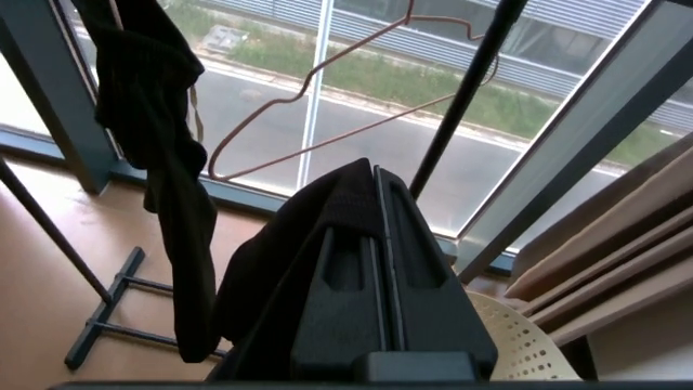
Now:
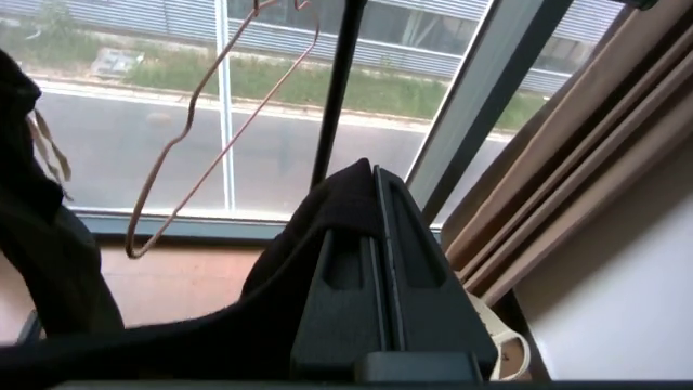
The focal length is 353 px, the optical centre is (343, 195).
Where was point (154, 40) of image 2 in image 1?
[259, 22]
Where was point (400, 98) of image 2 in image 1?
[489, 108]
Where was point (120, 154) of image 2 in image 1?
[213, 123]
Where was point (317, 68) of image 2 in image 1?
[407, 67]
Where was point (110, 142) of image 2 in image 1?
[207, 111]
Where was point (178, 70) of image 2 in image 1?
[275, 52]
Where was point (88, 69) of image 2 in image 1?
[199, 43]
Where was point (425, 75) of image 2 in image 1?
[524, 89]
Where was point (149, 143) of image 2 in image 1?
[240, 117]
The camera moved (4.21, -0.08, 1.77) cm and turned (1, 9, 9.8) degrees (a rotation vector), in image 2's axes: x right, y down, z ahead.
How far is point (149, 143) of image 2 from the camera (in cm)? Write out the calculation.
Match in image 1: (240, 117)
Lens distortion: small
With the camera's turn undone = (240, 117) rotated by (-1, -9, -9.8) degrees = (165, 143)
Parallax in x = 165 - 149 = 16 px
Pixels from centre = 165 - 343 = -178 px
Depth = (focal length * move right - pixels from centre * move ahead) / parallax = (353 * 4.21 - (-178) * 1.77) / 16 = (1486.13 - (-315.06)) / 16 = 1801.19 / 16 = 112.6 cm
